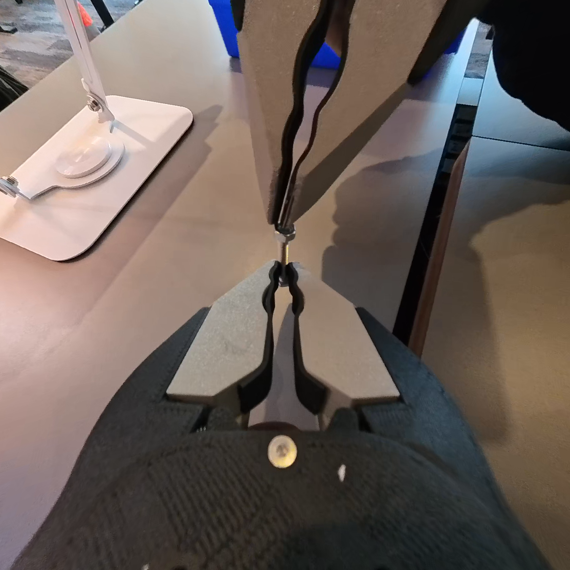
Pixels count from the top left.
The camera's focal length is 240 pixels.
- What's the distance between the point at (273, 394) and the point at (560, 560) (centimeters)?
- 16 centimeters
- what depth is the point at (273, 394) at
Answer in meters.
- 0.16 meters
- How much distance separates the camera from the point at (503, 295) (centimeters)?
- 17 centimeters
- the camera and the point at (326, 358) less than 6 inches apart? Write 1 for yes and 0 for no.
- 1
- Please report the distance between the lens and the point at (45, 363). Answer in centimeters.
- 18 centimeters
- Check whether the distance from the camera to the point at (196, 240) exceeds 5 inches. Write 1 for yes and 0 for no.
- 1
